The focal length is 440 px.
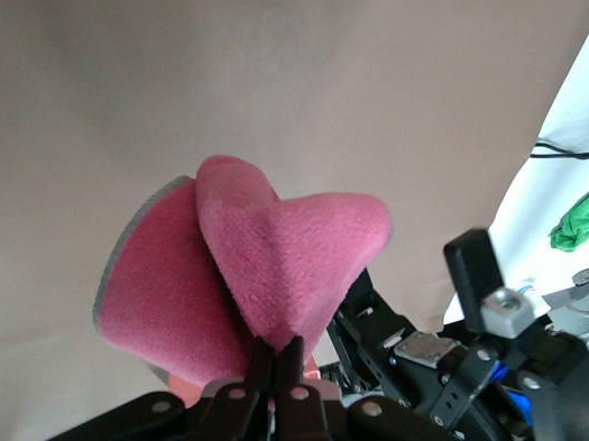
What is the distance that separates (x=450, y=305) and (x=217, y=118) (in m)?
0.881

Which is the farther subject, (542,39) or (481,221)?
(481,221)

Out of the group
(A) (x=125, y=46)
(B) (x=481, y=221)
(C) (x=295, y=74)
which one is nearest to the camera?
(A) (x=125, y=46)

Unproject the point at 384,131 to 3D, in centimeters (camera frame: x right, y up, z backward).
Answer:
(11.3, 11.1, -54.1)

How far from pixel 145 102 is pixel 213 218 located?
1.011ft

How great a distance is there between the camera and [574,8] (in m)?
0.468

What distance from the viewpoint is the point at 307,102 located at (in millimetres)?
472

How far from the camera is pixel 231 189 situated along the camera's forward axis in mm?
171

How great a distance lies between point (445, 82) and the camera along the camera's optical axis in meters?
0.504

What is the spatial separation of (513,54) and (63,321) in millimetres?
727

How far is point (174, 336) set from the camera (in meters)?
0.163

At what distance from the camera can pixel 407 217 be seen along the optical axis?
2.343 feet

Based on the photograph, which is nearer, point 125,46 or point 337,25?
point 125,46

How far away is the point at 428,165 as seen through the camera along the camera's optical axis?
2.036ft

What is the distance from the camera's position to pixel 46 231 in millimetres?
516

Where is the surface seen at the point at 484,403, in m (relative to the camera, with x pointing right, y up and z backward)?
(0.112, -0.108, -0.253)

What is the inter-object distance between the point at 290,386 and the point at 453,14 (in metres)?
0.434

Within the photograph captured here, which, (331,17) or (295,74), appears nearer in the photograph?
(331,17)

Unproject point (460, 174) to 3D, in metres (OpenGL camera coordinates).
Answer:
(0.255, 0.071, -0.659)

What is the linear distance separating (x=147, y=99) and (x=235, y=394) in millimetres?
364

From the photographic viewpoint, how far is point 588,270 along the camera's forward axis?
119.4cm

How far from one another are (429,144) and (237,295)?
0.491m

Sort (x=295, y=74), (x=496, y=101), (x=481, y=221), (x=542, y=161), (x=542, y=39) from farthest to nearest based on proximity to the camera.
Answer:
(x=481, y=221)
(x=542, y=161)
(x=496, y=101)
(x=542, y=39)
(x=295, y=74)
